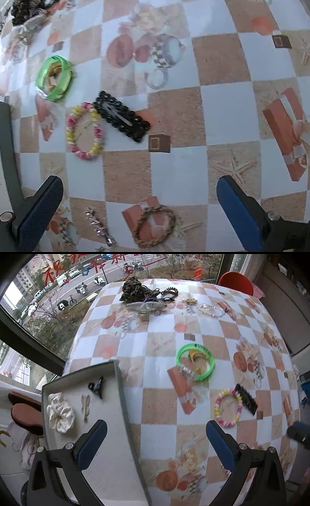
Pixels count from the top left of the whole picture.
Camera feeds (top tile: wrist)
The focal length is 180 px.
Looking at this photo, what's the depth of the silver hairpin at <100, 226>? Report lengths in cm. Round it.
21 centimetres
how far between the silver hairpin at <100, 226> and the black barrette at <122, 120>
Report lengths in cm. Round it.
15 centimetres
camera to the black barrette at <122, 120> distance pls
Report lengths in cm. Round it.
22 centimetres
depth of the surface at <140, 63>
Report lengths in cm. Round it.
23 centimetres
Let me know the depth of the surface at <60, 79>. Report lengths in cm. Round it.
24 centimetres
Which is closer to where the photo was taken from, the surface at <102, 137> or the surface at <18, 97>?
The surface at <102, 137>
